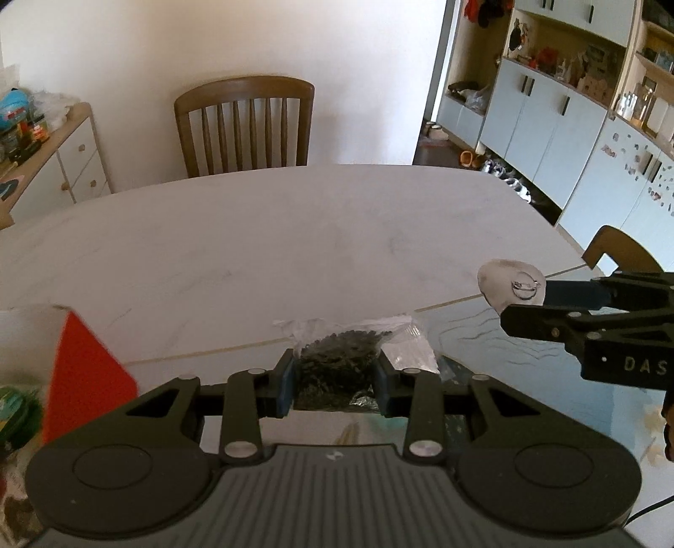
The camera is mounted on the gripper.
[INFO] Euclidean distance the spot at pixel 555,127 to the spot at pixel 393,49 (m): 1.39
[INFO] the spot at pixel 172,61 distance to camera (m): 0.74
[INFO] farthest of the spot at pixel 389,157 and the spot at pixel 393,49: spot at pixel 389,157
[INFO] shallower of the spot at pixel 575,194 and the spot at pixel 66,289: spot at pixel 66,289
[INFO] Euclidean distance the spot at pixel 172,61 to the spot at pixel 552,179 (m): 2.26
